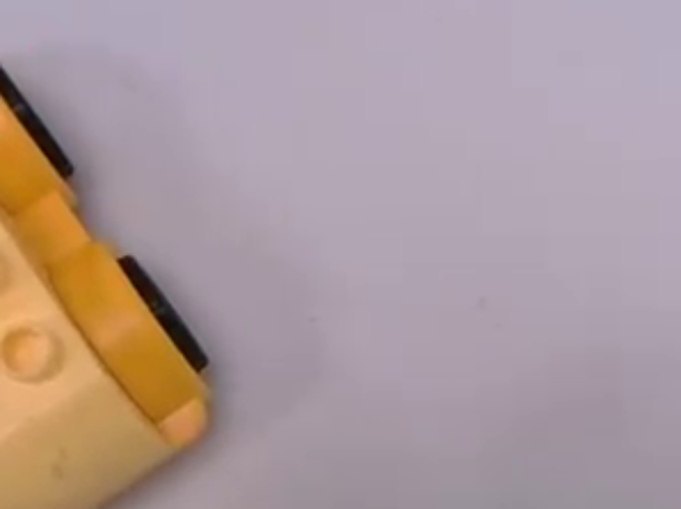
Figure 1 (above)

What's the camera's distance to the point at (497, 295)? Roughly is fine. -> 19 cm
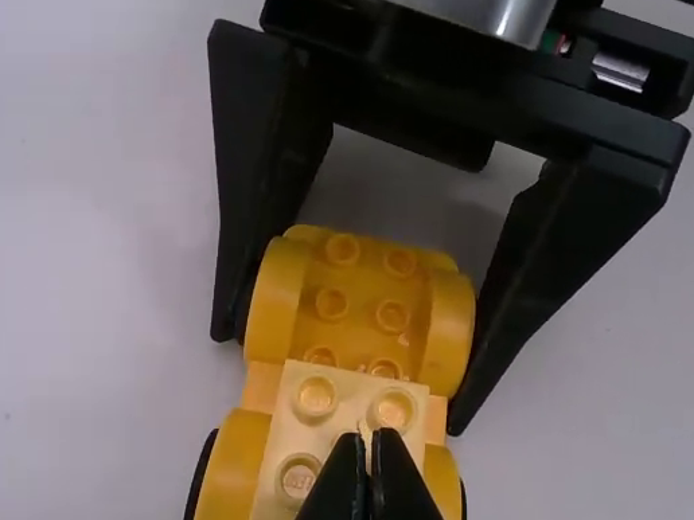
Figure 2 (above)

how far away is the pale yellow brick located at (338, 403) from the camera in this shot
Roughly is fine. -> 10 cm
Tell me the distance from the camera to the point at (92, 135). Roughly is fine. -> 18 cm
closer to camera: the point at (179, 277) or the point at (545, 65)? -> the point at (545, 65)
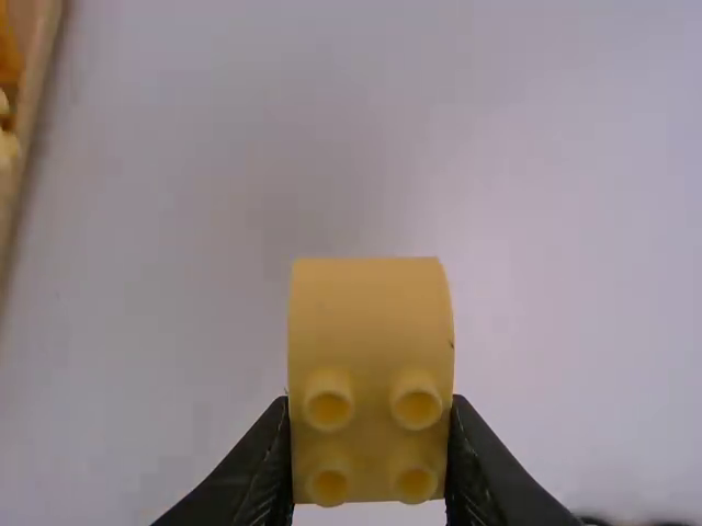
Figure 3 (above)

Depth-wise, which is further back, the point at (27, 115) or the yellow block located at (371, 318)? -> the point at (27, 115)
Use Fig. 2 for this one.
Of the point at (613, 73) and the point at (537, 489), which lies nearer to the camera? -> the point at (613, 73)
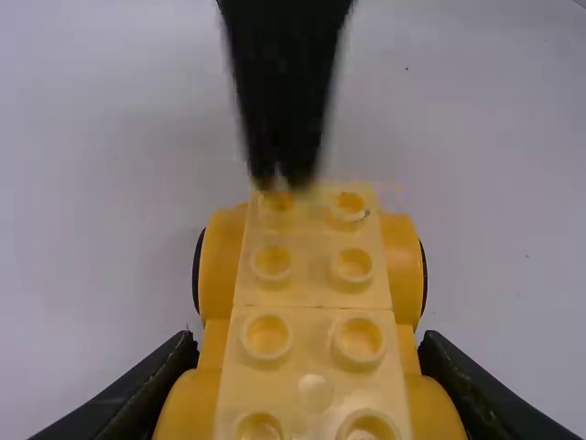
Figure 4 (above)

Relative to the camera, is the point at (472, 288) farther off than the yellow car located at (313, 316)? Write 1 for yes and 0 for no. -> 1
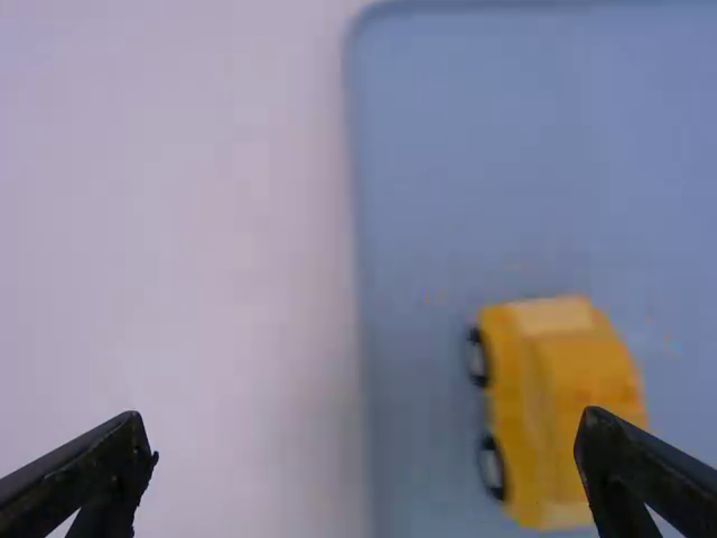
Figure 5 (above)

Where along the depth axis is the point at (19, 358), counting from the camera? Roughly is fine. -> 22 cm
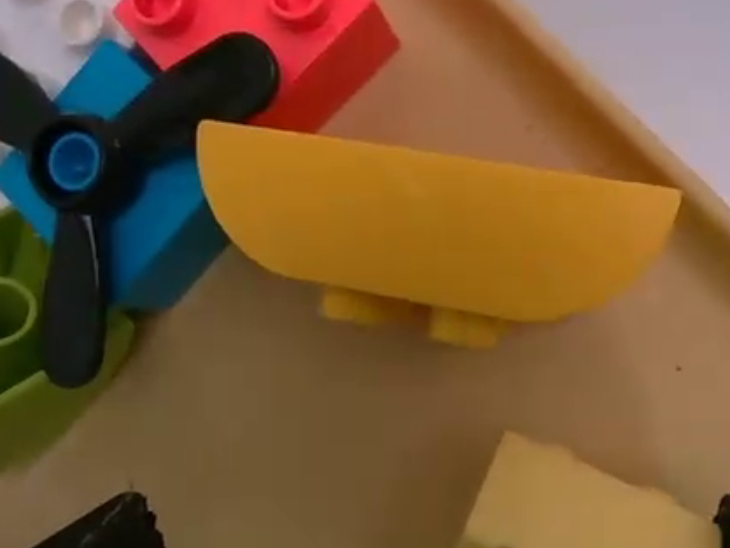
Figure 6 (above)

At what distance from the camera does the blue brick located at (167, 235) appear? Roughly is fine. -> 11 cm
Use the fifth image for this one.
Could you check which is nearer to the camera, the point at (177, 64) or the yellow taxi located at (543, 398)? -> the yellow taxi located at (543, 398)
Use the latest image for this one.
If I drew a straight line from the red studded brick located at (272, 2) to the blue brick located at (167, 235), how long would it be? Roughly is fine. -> 4 cm
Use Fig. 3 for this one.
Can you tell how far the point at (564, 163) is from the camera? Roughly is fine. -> 19 cm
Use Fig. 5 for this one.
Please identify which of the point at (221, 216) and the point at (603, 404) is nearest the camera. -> the point at (603, 404)
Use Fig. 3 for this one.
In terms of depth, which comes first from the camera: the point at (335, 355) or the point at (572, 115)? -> the point at (335, 355)
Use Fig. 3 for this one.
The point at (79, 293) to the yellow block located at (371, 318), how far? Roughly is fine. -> 17 cm
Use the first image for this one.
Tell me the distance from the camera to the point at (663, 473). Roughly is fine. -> 18 cm
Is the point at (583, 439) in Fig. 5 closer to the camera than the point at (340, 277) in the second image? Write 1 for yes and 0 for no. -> 1
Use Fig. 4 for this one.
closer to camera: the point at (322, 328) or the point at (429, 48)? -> the point at (322, 328)
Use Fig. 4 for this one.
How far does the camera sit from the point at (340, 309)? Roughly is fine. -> 7 cm
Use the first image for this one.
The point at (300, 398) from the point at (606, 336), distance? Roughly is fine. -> 7 cm
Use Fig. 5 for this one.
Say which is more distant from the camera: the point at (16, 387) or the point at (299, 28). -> the point at (299, 28)
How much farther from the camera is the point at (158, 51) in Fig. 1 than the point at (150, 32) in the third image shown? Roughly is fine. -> 3 cm
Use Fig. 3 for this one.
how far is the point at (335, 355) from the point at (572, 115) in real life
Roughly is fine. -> 16 cm
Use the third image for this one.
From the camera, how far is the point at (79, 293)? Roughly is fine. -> 19 cm
